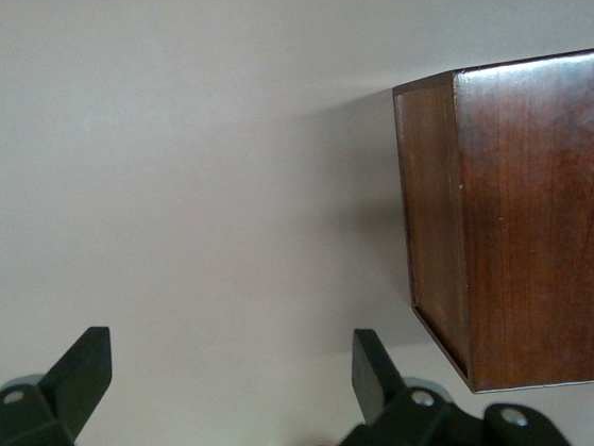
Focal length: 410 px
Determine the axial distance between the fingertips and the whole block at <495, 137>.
~24.4 cm
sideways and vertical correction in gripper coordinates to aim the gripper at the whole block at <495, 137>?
Right 24.2 cm, up 9.7 cm
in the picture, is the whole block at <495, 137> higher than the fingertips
Yes
